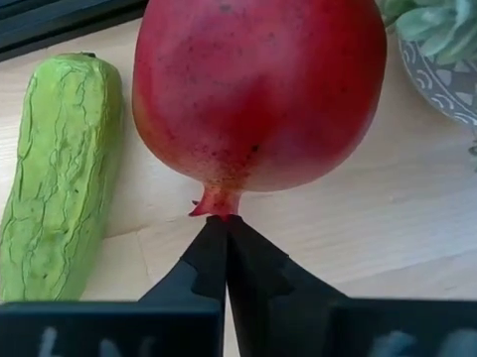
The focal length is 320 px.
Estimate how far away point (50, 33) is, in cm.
15.5
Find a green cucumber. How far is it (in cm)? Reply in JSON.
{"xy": [60, 178], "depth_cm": 12.5}
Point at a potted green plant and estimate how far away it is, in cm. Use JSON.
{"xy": [472, 80], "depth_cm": 10.5}
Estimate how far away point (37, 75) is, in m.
0.128
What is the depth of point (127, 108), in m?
0.154
